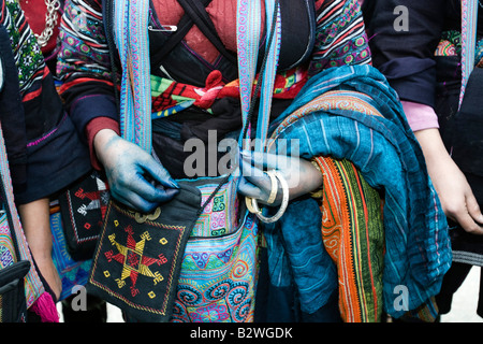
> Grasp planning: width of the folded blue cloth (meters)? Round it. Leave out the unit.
0.3
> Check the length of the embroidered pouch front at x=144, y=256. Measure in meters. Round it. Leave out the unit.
0.3
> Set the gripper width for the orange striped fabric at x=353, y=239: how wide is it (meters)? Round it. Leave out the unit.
0.1
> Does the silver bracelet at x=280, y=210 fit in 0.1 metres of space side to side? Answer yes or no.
yes
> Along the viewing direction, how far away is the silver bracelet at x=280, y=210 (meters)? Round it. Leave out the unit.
1.2
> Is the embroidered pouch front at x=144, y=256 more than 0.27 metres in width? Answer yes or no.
no
